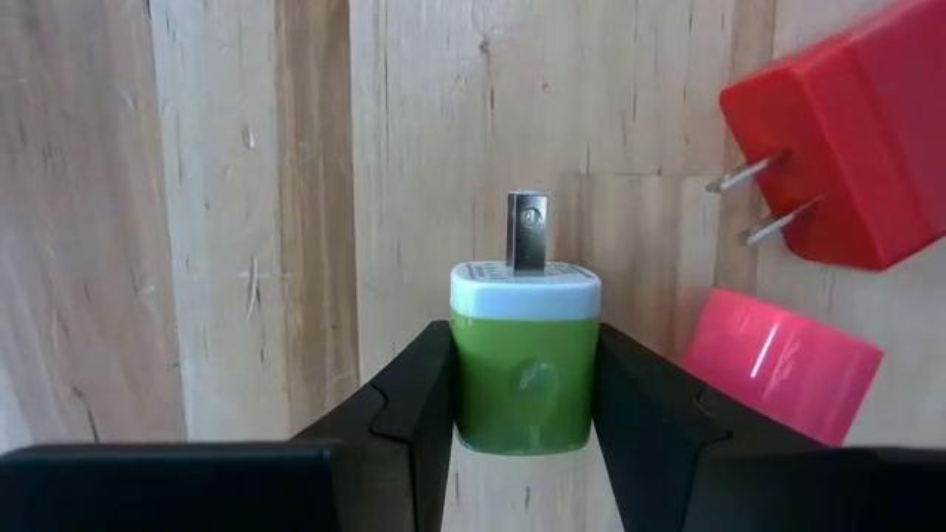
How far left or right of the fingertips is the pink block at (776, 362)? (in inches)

1.9in to the right.

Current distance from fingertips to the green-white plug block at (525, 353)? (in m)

About 0.025m.

